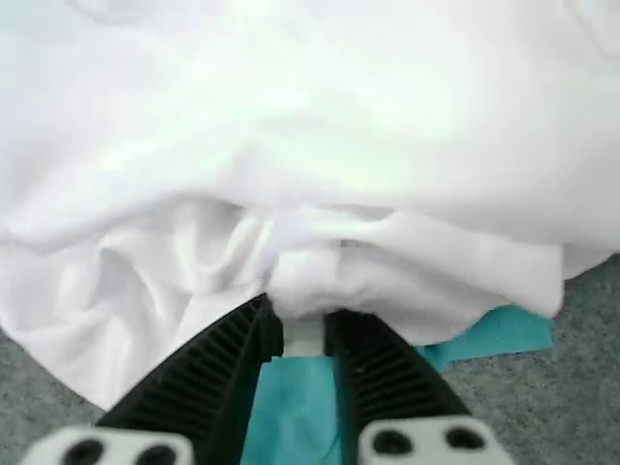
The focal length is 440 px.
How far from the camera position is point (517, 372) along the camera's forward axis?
0.193m

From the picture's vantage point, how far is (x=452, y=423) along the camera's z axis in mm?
78

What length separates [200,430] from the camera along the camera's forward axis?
0.265 ft

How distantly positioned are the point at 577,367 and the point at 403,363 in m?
0.140

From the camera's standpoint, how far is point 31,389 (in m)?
0.199

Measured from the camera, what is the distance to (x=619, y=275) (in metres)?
0.183

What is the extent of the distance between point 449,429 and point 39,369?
0.613ft

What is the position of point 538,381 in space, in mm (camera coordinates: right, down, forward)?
(105, 67, 194)

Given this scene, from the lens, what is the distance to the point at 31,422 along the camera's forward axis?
203 mm

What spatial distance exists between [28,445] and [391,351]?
7.66 inches

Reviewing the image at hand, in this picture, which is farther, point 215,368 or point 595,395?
point 595,395

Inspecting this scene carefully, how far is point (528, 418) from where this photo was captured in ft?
0.652

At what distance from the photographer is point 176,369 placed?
0.094m

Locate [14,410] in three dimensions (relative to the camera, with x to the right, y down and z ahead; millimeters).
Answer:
(-131, 83, 201)

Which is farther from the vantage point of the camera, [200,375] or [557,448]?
[557,448]

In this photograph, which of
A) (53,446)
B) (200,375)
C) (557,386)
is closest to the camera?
(53,446)

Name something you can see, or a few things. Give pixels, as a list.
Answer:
- white shirt (320, 145)
- teal shirt (290, 402)
